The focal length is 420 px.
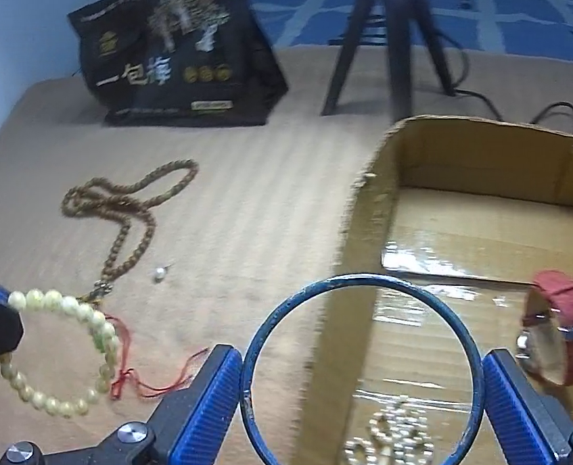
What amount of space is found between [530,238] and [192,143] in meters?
0.319

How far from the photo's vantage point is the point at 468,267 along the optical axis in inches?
9.59

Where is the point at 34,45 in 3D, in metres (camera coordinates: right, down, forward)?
(-0.482, -0.338, 0.610)

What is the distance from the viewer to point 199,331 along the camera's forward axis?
0.268 m

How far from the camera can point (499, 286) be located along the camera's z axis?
0.231 meters

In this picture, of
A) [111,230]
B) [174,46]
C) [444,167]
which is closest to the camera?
[444,167]

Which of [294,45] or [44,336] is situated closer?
[44,336]

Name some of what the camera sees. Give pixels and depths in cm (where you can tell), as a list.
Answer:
- pearl strand [395, 448]
- thin blue bangle [362, 282]
- red-strapped watch [561, 326]: 15.3 cm

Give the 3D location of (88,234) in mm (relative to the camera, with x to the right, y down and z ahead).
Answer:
(-186, 1, 358)

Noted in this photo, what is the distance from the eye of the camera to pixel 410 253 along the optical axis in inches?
10.22

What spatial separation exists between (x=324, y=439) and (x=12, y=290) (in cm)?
33.2

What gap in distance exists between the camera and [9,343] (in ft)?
0.392

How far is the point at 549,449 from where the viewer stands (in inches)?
2.40

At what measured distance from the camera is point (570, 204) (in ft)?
0.825

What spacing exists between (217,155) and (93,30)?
222 mm

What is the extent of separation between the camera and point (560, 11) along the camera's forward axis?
51.1cm

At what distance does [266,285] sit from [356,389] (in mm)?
97
